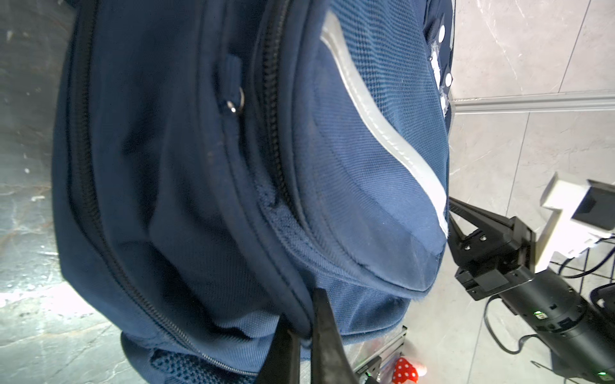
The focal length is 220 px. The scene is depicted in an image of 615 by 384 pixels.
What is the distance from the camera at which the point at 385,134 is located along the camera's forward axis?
0.103 metres

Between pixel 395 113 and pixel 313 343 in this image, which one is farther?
pixel 395 113

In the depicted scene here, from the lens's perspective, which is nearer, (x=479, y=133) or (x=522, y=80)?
(x=522, y=80)

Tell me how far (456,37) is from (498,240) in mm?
506

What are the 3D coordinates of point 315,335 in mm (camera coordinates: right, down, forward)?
(3, 49, 73)

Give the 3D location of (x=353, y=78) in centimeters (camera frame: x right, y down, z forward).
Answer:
(1.7, -3.5, 7.8)

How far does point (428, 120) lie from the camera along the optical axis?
0.164m

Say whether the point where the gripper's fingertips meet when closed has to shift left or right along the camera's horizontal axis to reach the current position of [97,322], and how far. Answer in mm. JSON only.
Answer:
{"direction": "left", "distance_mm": 140}

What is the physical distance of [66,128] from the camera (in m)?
0.076

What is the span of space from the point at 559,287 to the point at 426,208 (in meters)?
0.190

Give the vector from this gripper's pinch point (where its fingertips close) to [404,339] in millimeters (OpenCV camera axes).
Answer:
(323, 426, 610)

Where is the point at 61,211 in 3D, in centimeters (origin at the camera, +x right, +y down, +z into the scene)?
(-9.0, 1.0, 7.9)

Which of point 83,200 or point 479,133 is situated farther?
point 479,133

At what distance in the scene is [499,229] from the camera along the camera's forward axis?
9.20 inches

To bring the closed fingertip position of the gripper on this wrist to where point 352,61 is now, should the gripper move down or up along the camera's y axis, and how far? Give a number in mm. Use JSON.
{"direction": "up", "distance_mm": 91}

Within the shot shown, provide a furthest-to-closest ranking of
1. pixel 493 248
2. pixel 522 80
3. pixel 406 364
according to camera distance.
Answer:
1. pixel 406 364
2. pixel 522 80
3. pixel 493 248

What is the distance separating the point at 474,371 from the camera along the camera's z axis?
1.968 feet

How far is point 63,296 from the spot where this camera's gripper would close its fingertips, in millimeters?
154

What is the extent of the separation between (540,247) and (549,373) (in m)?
0.586

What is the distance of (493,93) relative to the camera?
2.119 ft

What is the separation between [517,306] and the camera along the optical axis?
0.767ft

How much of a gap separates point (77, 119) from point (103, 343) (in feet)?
0.522

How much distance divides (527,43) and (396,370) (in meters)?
0.881

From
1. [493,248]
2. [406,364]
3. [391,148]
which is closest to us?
[391,148]

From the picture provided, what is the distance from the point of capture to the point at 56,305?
131 millimetres

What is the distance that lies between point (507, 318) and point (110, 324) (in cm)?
83.3

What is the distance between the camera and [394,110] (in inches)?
4.44
